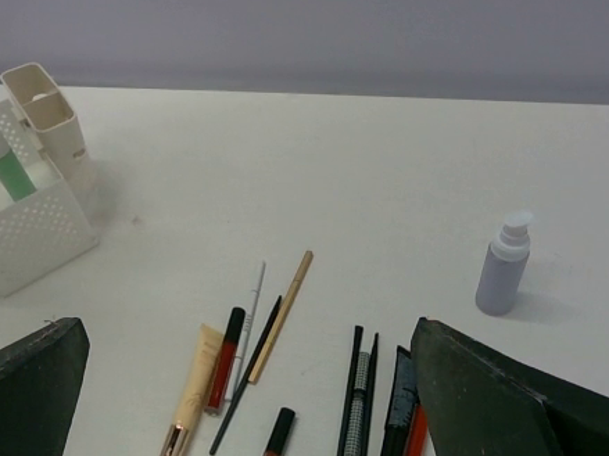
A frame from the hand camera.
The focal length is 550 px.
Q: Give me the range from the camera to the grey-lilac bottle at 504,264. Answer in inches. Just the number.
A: 16.8
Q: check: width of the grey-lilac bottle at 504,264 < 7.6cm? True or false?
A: True.
